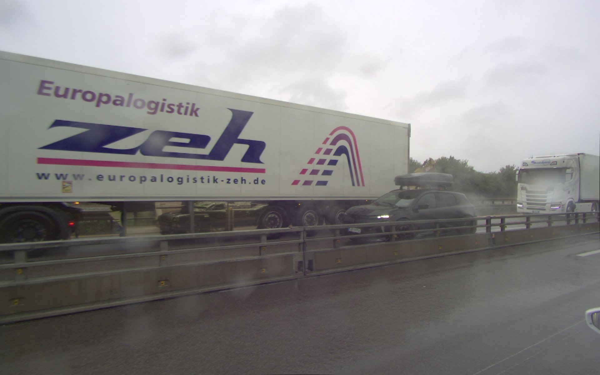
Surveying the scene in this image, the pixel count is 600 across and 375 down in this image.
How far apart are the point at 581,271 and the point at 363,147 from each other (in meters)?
8.56

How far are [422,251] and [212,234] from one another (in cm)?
481

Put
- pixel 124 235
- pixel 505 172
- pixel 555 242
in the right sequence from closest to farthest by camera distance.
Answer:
pixel 124 235 < pixel 555 242 < pixel 505 172

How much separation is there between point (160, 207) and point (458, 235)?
853 cm

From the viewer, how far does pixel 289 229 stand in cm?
526

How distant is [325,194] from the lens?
1009 centimetres

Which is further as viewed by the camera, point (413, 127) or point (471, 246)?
point (413, 127)

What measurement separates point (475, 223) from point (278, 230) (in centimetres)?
680

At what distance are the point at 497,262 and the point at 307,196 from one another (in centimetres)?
580

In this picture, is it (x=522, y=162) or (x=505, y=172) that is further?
(x=505, y=172)

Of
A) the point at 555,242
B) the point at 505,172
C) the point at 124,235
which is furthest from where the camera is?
the point at 505,172

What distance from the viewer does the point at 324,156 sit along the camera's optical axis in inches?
395

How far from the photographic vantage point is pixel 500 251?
876 centimetres

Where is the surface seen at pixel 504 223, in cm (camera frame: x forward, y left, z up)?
(876, -576, -92)

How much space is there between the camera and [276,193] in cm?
916

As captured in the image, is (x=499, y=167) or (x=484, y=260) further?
(x=499, y=167)

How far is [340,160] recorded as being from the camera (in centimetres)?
1029

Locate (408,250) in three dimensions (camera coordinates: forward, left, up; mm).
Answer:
(6850, -2359, -1301)

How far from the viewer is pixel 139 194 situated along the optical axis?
7.32m

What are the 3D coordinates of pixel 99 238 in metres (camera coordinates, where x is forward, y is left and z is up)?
(3.84, 2.53, -0.59)

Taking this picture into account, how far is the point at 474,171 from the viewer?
207ft

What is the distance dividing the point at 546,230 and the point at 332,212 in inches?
285

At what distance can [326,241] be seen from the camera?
9988 millimetres
